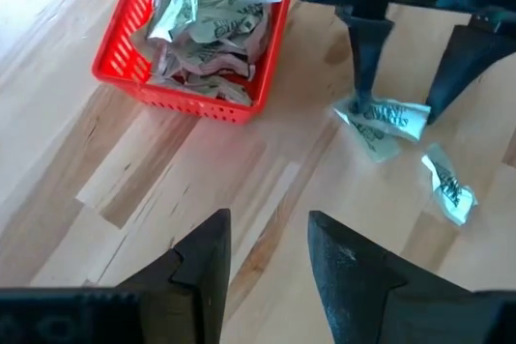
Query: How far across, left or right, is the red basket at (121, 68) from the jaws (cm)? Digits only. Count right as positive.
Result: -9.7
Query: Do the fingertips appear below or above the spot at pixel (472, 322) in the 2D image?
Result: above
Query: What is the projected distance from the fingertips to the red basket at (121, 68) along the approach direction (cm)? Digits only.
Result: 13.3
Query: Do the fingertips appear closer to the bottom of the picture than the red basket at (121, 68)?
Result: yes
